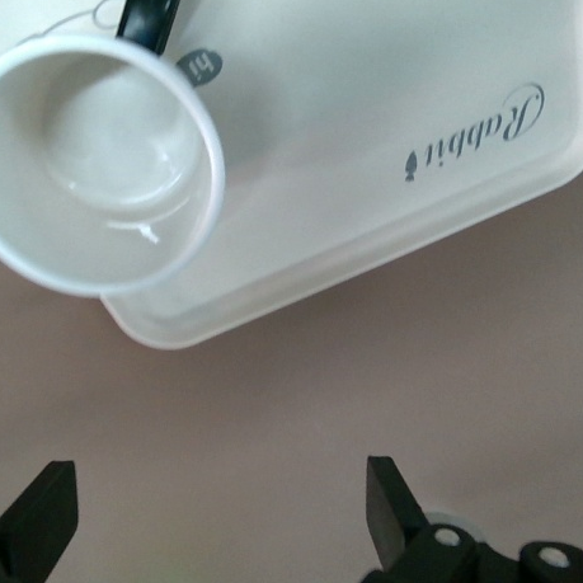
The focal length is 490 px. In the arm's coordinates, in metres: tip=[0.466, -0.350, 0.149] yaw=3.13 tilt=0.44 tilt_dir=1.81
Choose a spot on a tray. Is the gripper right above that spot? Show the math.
Tray: pixel (417, 76)
Going straight down, the gripper lands at: (206, 265)
Gap right in the image: about 0.119 m
Gap up in the image: about 0.100 m
Image right, in the arm's axes = (cos(yaw), sin(yaw)) = (cos(3.13), sin(3.13)) = (-1.000, 0.012)
Image up, in the arm's axes = (-sin(yaw), cos(yaw)) = (-0.012, -1.000)
Move = gap right * image right + gap up * image up = 0.119 * (-1.000, 0.012) + 0.100 * (-0.012, -1.000) = (-0.120, -0.099) m
Goal = tip + move = (0.466, -0.350) + (-0.120, -0.099) = (0.346, -0.449) m
Distance to move = sqrt((-0.120)^2 + (-0.099)^2) = 0.156 m
Lined up (within 0.02 m)? 0.156 >= 0.02, so no
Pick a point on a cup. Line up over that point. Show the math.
Cup: pixel (88, 165)
Going straight down, the gripper lands at: (206, 265)
Gap right in the image: about -0.058 m
Gap up in the image: about 0.064 m
Image right, in the arm's axes = (cos(yaw), sin(yaw)) = (cos(3.13), sin(3.13)) = (-1.000, 0.012)
Image up, in the arm's axes = (-sin(yaw), cos(yaw)) = (-0.012, -1.000)
Move = gap right * image right + gap up * image up = -0.058 * (-1.000, 0.012) + 0.064 * (-0.012, -1.000) = (0.057, -0.065) m
Goal = tip + move = (0.466, -0.350) + (0.057, -0.065) = (0.523, -0.415) m
Distance to move = sqrt(0.057^2 + (-0.065)^2) = 0.086 m
Lined up already (within 0.02 m)? 0.086 >= 0.02, so no
